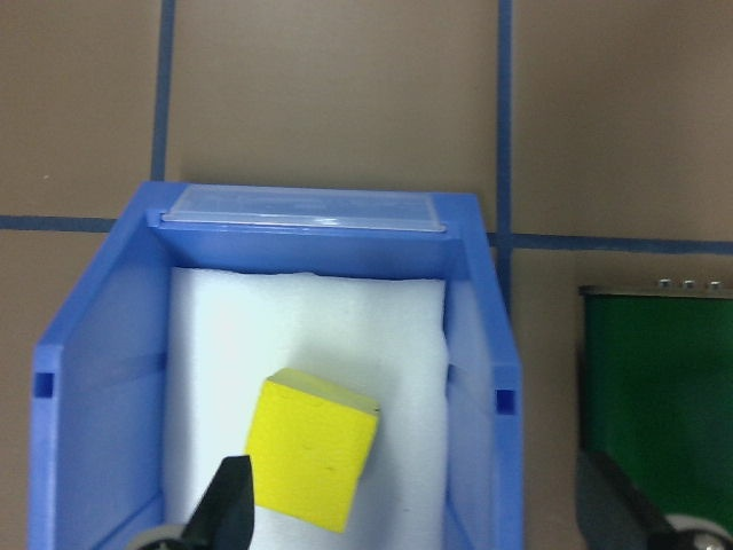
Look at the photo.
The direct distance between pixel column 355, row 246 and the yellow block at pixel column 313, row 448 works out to 11.3 cm.
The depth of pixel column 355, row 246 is 30.7 cm.
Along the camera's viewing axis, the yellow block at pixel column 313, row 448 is 26.0 cm out.
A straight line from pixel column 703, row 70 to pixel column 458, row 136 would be 17.8 cm long.
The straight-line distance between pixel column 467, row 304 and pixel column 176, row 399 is 18.5 cm.
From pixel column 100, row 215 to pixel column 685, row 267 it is 40.0 cm.
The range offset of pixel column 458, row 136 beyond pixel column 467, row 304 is 9.5 cm.
